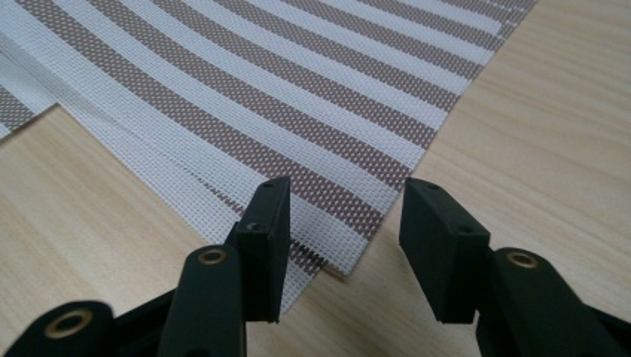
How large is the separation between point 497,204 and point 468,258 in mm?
64

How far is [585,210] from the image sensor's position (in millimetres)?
118

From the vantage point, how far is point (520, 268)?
6.2cm

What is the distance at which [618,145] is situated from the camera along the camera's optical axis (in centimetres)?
13.0

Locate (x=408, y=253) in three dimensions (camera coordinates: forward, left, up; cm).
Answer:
(10.4, -3.1, -2.4)

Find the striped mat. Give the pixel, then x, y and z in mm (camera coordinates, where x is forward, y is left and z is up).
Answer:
(298, 95), at (147, 7, 38)

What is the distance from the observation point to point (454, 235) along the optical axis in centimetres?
6.7

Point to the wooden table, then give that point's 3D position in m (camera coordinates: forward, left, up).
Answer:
(543, 112), at (0.138, -0.099, 0.029)

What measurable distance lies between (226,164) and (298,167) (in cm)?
2.9

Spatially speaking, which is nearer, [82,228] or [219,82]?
[82,228]

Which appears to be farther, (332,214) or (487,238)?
(332,214)

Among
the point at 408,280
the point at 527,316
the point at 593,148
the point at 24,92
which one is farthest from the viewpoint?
the point at 24,92

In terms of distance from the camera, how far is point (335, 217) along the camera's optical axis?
12.0 centimetres

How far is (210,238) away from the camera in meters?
0.118

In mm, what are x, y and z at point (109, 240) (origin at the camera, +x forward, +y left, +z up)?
(119, 76, -23)

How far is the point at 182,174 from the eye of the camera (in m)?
0.130

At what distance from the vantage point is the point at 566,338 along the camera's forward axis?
47mm

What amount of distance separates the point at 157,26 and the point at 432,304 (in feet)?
0.610
